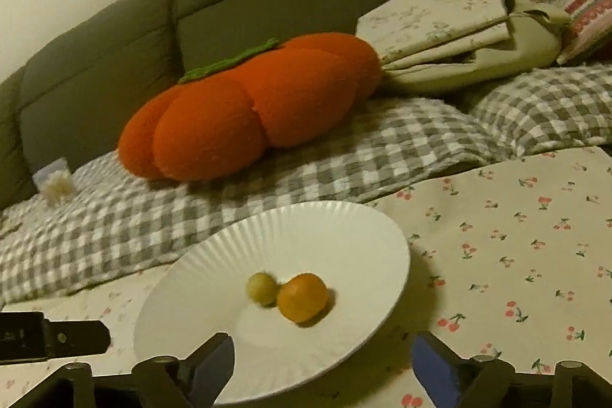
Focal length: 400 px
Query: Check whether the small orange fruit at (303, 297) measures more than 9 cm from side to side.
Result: no
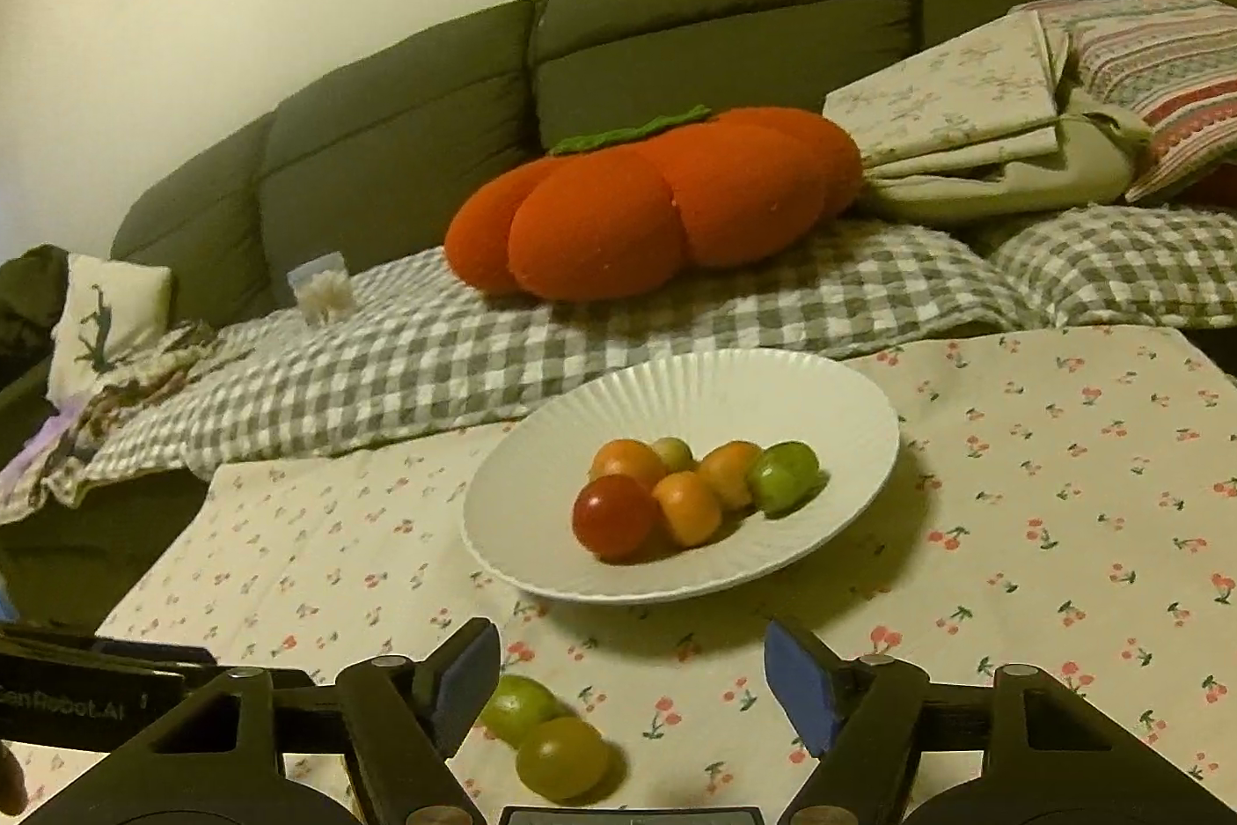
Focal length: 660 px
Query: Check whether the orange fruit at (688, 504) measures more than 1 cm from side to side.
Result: yes
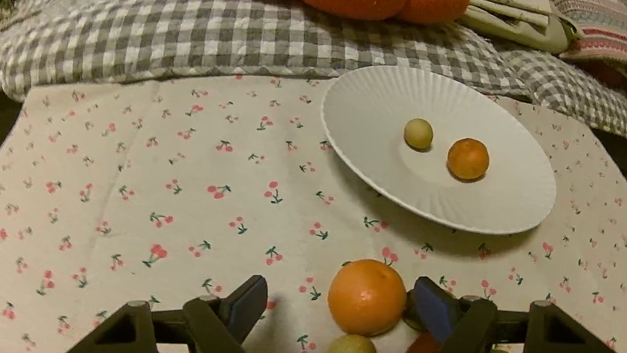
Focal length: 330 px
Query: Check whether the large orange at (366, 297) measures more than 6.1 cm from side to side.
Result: no
